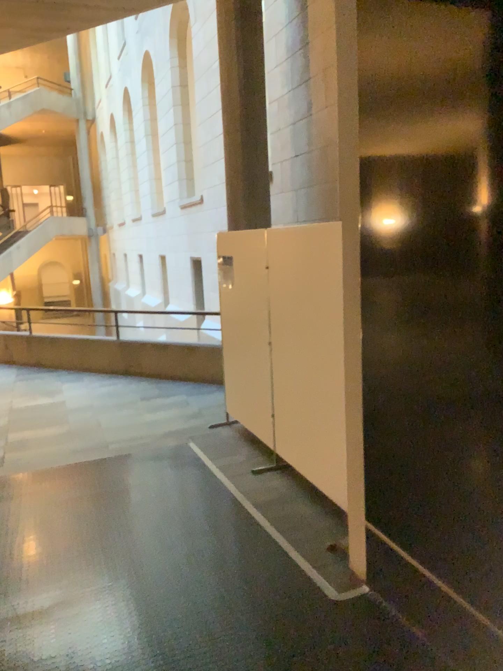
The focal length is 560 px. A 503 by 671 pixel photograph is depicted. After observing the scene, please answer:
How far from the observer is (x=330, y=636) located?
2.33 metres

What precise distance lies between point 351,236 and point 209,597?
1827mm

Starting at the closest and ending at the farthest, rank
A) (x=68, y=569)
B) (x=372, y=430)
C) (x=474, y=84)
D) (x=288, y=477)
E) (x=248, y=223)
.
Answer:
(x=474, y=84), (x=372, y=430), (x=68, y=569), (x=288, y=477), (x=248, y=223)

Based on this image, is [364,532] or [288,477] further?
[288,477]

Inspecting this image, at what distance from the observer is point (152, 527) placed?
11.3ft

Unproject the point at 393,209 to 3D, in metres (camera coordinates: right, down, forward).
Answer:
(0.57, -0.47, 2.23)

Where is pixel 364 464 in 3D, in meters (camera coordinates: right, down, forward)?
(0.55, 0.66, 2.71)

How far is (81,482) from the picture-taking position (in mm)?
4324

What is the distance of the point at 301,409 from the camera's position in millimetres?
4020

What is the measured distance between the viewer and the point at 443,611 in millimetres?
2195

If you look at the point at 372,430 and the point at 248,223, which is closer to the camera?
the point at 372,430

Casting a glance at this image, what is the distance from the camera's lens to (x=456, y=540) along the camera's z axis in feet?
6.76

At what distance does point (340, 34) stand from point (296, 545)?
2.62 m

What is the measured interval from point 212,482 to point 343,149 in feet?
8.75

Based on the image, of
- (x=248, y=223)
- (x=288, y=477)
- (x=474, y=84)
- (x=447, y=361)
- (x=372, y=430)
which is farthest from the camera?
(x=248, y=223)

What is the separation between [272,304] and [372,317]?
1991 millimetres

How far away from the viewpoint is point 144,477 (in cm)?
435

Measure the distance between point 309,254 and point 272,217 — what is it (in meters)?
0.85

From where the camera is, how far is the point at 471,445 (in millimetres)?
1926

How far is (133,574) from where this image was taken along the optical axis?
2.91 meters

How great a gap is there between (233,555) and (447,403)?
63.8 inches

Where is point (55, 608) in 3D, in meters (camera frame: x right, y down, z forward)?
(-0.93, 1.33, 2.65)

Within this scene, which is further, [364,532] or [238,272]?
[238,272]
